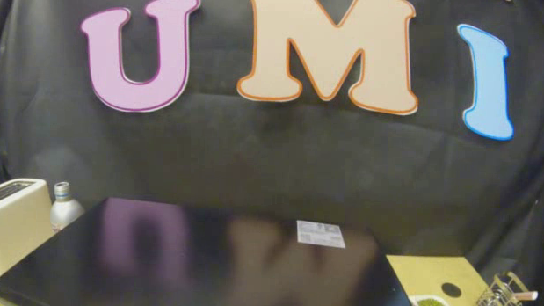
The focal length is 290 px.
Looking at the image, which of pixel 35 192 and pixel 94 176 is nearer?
pixel 35 192

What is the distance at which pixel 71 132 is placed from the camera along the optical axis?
0.560 metres

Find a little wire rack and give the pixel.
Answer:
(499, 302)

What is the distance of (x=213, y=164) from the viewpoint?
57.3 centimetres

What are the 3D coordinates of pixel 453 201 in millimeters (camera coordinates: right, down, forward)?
(422, 95, 556)

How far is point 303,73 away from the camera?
522mm

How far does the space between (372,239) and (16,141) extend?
825 mm

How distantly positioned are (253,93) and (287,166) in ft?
0.567

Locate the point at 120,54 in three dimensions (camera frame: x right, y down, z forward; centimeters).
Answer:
(-30.1, -26.2, 52.7)

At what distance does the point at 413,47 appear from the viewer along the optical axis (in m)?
0.499

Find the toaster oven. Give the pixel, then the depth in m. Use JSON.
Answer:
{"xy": [205, 280], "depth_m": 0.171}

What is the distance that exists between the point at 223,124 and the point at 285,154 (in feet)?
0.443

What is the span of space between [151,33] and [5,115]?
457mm

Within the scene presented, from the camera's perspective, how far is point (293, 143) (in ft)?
1.822

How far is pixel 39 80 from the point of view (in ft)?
1.712

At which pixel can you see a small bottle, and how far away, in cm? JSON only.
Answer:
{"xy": [64, 205], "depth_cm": 33.5}

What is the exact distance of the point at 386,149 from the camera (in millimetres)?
546

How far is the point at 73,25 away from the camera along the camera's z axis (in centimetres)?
50.1

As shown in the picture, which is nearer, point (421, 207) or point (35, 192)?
point (35, 192)

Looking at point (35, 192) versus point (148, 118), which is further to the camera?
point (148, 118)
